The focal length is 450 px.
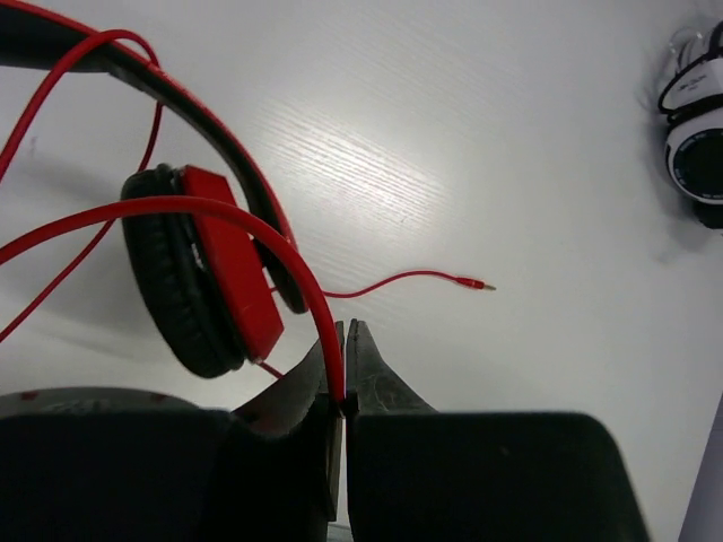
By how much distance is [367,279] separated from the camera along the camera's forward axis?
344mm

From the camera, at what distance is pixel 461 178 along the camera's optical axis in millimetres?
365

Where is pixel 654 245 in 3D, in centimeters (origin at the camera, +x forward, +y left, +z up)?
(43.8, -28.8, 2.8)

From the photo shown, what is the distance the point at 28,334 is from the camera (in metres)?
0.27

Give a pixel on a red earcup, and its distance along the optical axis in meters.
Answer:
[216, 270], 0.153 meters

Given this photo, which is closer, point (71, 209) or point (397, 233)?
point (71, 209)

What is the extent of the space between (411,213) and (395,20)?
0.15m

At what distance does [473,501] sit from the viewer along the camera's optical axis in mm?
29

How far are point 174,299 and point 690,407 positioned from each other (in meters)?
0.54

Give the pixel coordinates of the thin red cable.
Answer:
[203, 208]

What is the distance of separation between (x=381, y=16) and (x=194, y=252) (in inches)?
10.69

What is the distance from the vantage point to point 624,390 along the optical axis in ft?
1.43

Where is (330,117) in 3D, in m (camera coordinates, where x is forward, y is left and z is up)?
(0.328, 0.024, 0.115)

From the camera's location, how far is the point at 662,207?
1.442 ft

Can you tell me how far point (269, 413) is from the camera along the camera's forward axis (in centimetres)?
7.4

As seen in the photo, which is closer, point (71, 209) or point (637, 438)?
point (71, 209)

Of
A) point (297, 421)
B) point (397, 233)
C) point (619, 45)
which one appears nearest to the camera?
point (297, 421)

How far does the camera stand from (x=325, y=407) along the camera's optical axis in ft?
0.26
